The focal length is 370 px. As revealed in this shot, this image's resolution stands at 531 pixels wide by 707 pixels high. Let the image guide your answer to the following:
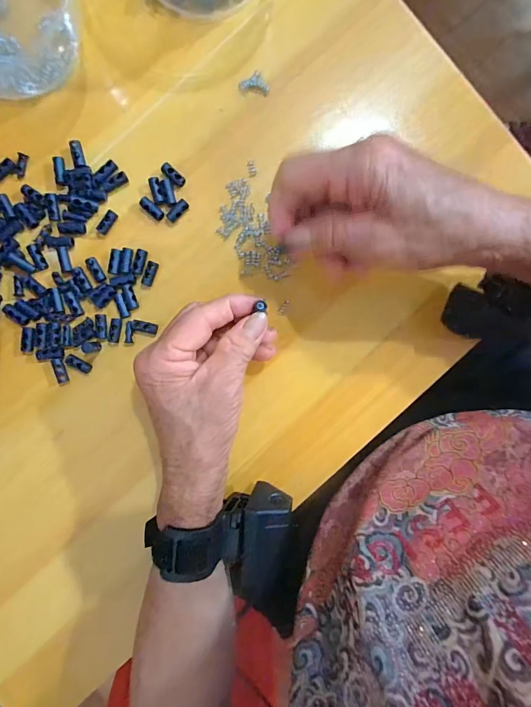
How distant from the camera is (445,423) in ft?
0.994

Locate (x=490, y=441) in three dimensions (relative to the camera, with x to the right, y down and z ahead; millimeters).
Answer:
(159, 62, 263)

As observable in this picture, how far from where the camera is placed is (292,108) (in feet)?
0.910

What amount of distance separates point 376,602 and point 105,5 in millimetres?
439

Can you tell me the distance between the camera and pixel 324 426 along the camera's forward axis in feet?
0.965

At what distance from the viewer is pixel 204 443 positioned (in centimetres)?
22.2

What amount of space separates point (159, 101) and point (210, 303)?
0.165 m

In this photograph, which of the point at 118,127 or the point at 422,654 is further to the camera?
the point at 118,127

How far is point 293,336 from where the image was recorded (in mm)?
288

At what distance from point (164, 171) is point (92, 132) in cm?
5.8

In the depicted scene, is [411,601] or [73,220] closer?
[411,601]

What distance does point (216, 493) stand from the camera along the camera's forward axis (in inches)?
9.62

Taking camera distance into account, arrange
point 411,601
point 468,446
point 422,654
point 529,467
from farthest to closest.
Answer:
point 468,446
point 529,467
point 411,601
point 422,654

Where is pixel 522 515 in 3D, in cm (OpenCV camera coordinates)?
(15.3, 9.7, 22.1)

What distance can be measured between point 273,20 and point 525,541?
38.2 cm

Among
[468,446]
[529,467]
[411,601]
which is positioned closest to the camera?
[411,601]

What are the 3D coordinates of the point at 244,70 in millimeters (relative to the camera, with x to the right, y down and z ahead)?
(-15, -209, 273)

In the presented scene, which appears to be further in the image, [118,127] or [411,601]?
[118,127]

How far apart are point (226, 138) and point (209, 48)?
0.214 feet

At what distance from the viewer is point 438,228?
0.183 m

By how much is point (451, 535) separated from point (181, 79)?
1.199 feet

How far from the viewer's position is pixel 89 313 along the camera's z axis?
10.88 inches

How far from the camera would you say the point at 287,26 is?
0.274 m
